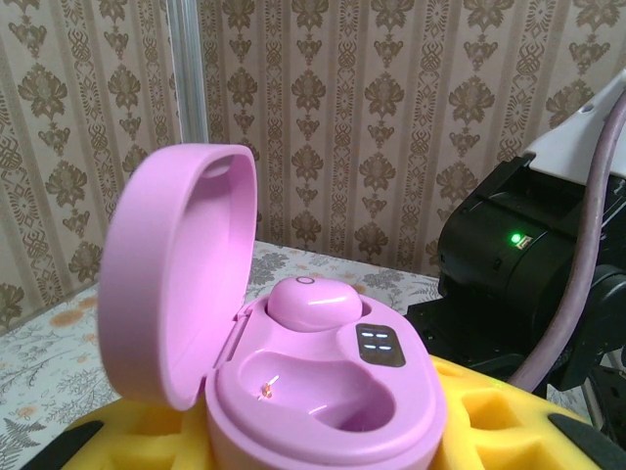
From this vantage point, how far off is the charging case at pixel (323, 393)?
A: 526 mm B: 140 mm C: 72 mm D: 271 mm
C
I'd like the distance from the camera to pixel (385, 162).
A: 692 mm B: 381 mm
A
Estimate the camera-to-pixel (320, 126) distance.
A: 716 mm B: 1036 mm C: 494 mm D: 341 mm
A
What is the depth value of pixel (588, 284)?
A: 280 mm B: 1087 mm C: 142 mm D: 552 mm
C
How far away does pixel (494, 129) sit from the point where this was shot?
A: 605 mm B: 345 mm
A
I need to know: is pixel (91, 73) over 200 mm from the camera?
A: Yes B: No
A
